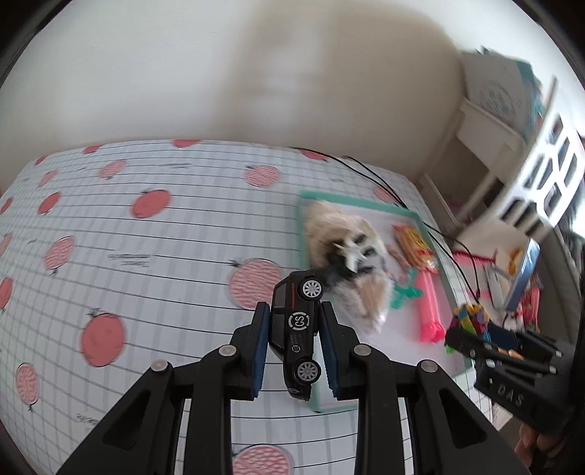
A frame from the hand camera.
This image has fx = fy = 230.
Of the spot at pixel x=293, y=114 and the black toy car at pixel x=297, y=330, the camera is closer to the black toy car at pixel x=297, y=330.
Measured from the camera, the spot at pixel x=168, y=238 is 0.273 meters away.
From the black toy car at pixel x=297, y=330 to the spot at pixel x=293, y=114 it is 0.517 meters.
The actual distance between the spot at pixel x=372, y=322 and the spot at pixel x=314, y=92 is close to 0.486 meters.
Seen from the camera, the spot at pixel x=372, y=322 lies at a depth of 0.226 meters.
The range from the camera to the spot at pixel x=314, y=92 is 0.422 meters.
Relative to the camera, the spot at pixel x=358, y=349 sits at a depth of 0.075 meters.
The vector from the spot at pixel x=132, y=199 to the spot at pixel x=168, y=238 has a length of 0.123 meters.
